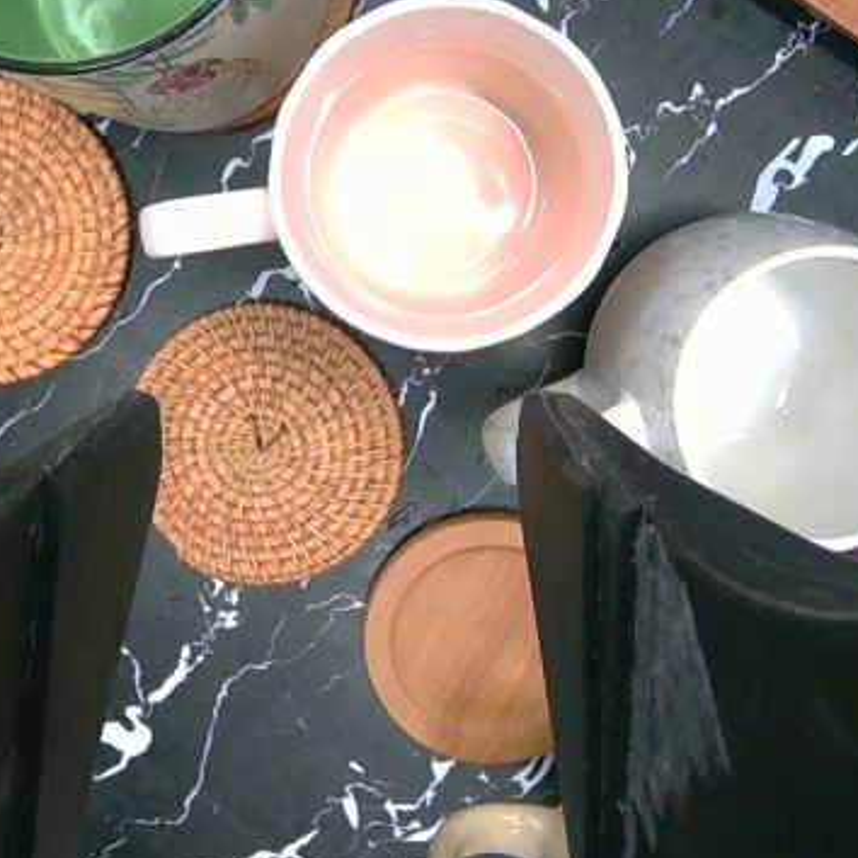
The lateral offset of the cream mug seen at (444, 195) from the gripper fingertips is 3 centimetres right.
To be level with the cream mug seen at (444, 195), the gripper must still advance 15 centimetres.
